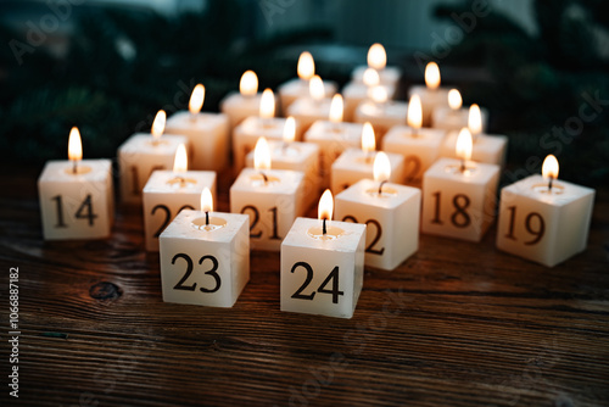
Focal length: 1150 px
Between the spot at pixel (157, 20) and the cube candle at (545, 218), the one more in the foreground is the cube candle at (545, 218).
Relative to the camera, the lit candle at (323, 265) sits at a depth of 0.659 m.
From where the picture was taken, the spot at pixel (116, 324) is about 0.658 m away.
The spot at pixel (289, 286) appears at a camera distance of 0.668 m.
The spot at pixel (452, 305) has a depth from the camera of 0.687 m.
